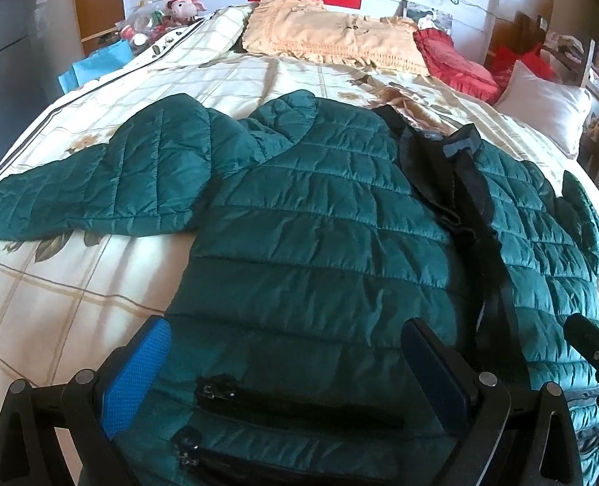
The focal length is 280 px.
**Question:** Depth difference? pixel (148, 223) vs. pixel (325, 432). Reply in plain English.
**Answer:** Subtracting the depth of pixel (325, 432) from that of pixel (148, 223) gives 0.09 m.

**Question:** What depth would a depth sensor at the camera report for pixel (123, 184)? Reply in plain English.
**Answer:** Along the camera's viewing axis, pixel (123, 184) is 0.22 m out.

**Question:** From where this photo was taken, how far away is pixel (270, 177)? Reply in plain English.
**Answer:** In camera coordinates, pixel (270, 177) has a depth of 0.23 m.

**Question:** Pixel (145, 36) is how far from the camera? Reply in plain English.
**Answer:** From the look of it, pixel (145, 36) is 0.73 m from the camera.

